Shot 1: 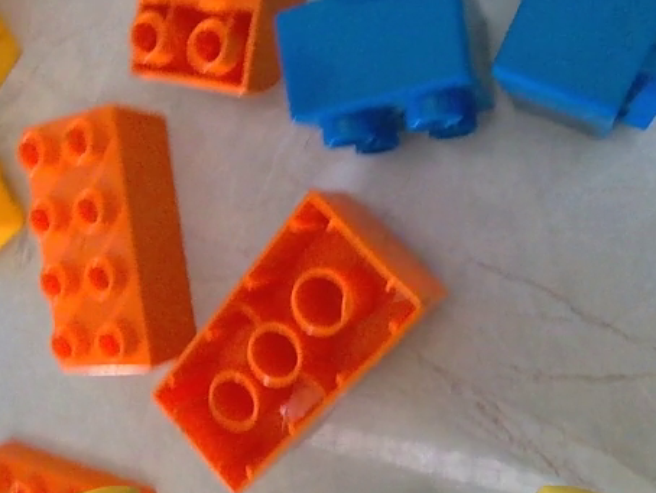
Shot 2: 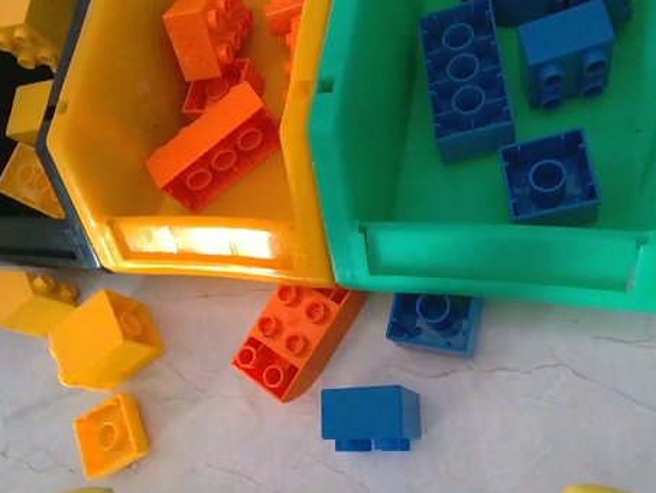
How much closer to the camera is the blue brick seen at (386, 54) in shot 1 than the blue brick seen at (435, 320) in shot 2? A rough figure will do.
13 cm

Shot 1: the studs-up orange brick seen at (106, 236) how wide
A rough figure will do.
4 cm

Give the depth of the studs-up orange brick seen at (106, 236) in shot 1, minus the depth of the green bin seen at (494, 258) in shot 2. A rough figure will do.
-6 cm

